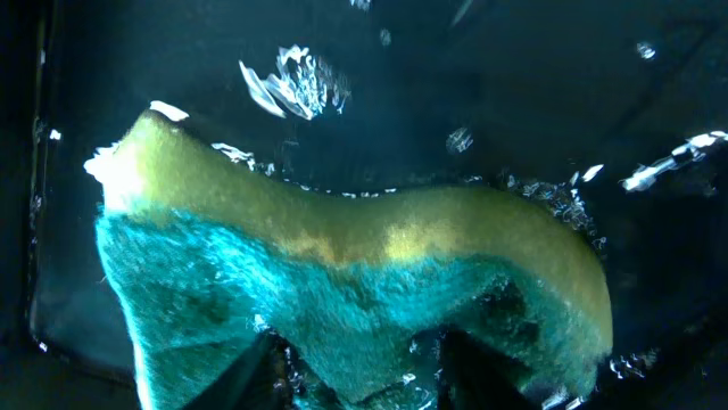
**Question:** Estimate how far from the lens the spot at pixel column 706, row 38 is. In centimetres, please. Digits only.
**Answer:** 6.9

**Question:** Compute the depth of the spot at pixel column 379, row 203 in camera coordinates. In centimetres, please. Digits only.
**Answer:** 7.9

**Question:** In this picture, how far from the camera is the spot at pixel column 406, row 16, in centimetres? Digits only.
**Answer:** 6.8

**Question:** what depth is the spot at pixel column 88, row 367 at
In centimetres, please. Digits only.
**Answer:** 12.0

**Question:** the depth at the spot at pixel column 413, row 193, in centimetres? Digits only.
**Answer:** 8.1

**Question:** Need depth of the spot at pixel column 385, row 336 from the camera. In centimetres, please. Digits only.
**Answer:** 8.0

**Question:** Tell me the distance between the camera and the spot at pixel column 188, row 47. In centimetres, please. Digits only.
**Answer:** 7.2

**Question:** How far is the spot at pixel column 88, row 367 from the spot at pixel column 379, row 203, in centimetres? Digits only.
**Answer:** 11.6

